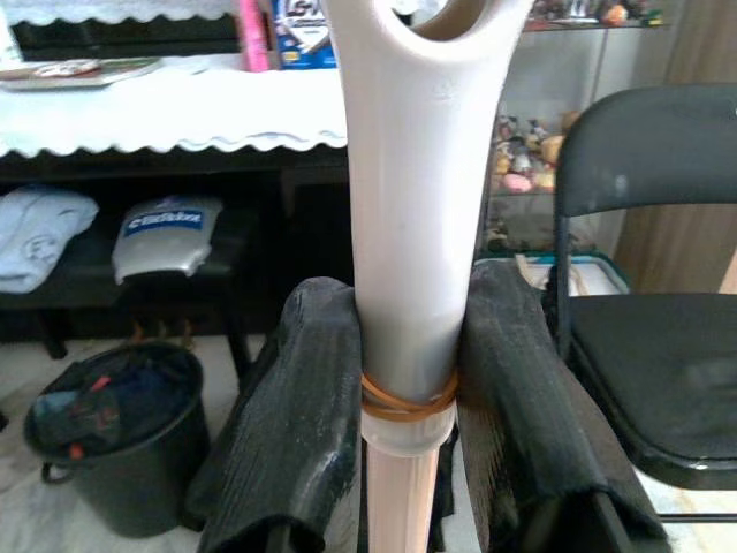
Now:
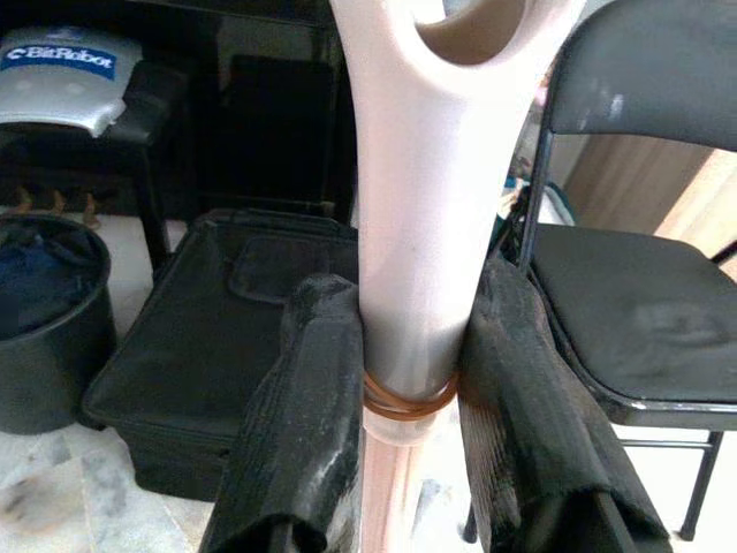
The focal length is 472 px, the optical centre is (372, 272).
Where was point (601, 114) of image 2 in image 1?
[608, 194]
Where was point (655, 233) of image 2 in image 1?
[720, 290]
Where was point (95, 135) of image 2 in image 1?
[189, 274]
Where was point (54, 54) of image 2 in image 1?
[160, 219]
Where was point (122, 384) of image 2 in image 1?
[216, 481]
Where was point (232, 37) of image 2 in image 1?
[293, 176]
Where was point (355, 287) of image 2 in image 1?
on the gripper
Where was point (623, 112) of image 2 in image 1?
[628, 188]
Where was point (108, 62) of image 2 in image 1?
[198, 217]
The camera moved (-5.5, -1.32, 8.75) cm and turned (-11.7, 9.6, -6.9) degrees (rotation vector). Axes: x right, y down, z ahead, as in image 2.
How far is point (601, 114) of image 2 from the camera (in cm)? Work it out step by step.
Same point in image 1: (608, 194)
Lens distortion: small
Corrected for the turn = (608, 194) rotated by (11.7, -9.6, 6.9) degrees = (538, 124)
Parallax in x = 538 - 601 = -63 px
Pixels from centre = 538 - 372 = 166 px
Depth = (focal length × move right - pixels from centre × move ahead) / parallax = (472 × (-5.5) - 166 × 8.75) / (-63) = (-2596 - 1452.5) / (-63) = -4048.5 / (-63) = 64.3 cm
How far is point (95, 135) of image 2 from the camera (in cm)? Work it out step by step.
Same point in image 1: (189, 274)
Lens distortion: small
Corrected for the turn = (189, 274) rotated by (11.7, -9.6, 6.9) degrees = (92, 142)
Parallax in y = 142 - 135 = 7 px, too small to triangulate
Depth ≈ 64.9 cm
